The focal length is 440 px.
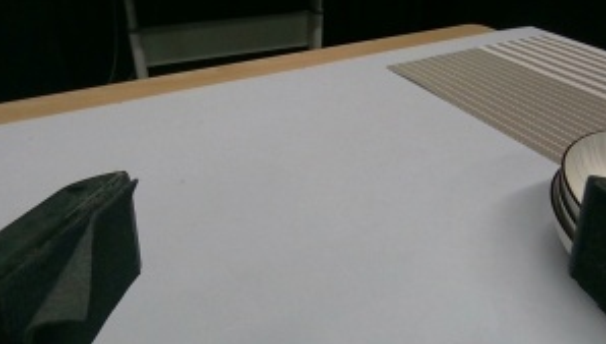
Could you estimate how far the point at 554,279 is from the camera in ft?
0.80

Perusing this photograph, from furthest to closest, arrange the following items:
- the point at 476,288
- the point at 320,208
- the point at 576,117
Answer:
1. the point at 576,117
2. the point at 320,208
3. the point at 476,288

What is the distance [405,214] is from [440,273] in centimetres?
5.3

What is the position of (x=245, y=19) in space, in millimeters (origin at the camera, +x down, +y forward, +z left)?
(-609, 1758, 232)

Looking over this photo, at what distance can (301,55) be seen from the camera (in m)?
0.56

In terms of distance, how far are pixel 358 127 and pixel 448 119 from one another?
0.287ft

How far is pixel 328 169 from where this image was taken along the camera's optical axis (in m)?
0.33

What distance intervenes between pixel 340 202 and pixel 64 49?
58.57 inches

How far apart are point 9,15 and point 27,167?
135.8cm

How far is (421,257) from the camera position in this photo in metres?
0.26

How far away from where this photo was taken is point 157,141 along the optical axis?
14.27 inches

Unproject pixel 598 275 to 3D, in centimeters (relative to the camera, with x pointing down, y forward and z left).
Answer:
(1.9, 8.0, -5.5)

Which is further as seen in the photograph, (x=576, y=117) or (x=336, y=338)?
(x=576, y=117)

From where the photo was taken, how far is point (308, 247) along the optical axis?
26.3 centimetres

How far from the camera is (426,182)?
32.2cm

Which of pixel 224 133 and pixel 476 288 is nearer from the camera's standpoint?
pixel 476 288

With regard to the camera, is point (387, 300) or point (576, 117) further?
point (576, 117)

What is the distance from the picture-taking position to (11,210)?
286mm

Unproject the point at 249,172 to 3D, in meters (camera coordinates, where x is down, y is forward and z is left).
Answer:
(0.000, 0.329, 0.040)

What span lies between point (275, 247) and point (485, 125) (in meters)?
0.24

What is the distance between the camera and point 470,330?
0.709 feet

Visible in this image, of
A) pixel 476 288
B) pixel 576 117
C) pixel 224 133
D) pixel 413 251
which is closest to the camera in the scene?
pixel 476 288

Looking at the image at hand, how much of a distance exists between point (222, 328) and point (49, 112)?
12.50 inches
